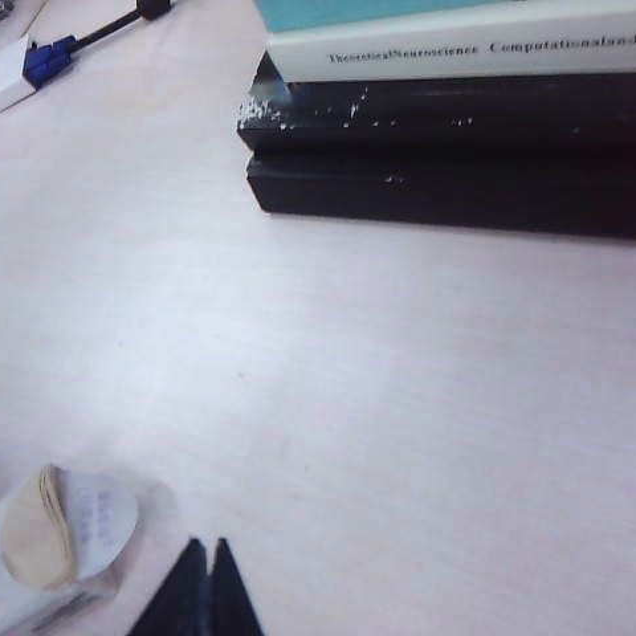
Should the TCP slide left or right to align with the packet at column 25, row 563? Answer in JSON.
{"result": "left"}
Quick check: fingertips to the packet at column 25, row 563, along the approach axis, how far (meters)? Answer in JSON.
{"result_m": 0.080}
